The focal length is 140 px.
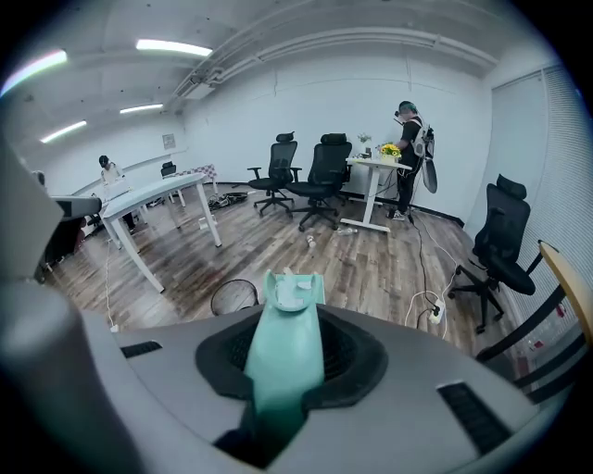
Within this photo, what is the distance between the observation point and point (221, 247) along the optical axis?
136.9 cm

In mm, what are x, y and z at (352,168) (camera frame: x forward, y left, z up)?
(2277, -1038, 1183)

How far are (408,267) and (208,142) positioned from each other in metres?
5.50

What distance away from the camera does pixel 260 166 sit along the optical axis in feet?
10.33

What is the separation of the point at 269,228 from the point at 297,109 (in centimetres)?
236.1

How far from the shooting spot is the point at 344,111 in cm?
182.9

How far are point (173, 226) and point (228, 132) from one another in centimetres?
284.7

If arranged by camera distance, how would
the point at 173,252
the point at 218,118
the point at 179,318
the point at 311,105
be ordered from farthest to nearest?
the point at 218,118
the point at 311,105
the point at 173,252
the point at 179,318

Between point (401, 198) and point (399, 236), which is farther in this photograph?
point (401, 198)

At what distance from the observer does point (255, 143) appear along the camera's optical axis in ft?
9.50

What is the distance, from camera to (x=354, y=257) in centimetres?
118.1

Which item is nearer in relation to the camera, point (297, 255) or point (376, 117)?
point (297, 255)

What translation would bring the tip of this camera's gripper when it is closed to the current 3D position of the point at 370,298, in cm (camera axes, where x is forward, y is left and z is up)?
(73.4, -52.1, -38.2)

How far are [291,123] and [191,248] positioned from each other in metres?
2.75

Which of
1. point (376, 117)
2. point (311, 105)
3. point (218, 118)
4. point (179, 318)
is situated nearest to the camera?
point (179, 318)

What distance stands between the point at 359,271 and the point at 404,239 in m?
0.85

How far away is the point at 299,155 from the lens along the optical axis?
102.47 inches

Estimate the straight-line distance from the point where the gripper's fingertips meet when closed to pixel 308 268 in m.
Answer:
1.02

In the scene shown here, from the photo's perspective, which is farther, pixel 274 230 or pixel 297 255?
pixel 274 230

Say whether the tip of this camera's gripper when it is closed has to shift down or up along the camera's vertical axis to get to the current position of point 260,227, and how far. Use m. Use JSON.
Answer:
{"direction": "up", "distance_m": 0.145}

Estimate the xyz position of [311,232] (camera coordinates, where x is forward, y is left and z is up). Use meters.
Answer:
(1.540, -0.189, 0.022)

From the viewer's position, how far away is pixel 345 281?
97.4 cm

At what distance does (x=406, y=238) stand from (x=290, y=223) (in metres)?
1.41

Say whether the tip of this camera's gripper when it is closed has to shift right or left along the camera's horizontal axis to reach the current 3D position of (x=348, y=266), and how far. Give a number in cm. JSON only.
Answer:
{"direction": "right", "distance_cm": 45.5}

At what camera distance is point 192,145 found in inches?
154.02

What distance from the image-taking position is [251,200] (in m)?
2.58

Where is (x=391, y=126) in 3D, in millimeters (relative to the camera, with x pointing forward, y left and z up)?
(1614, -1523, 1710)
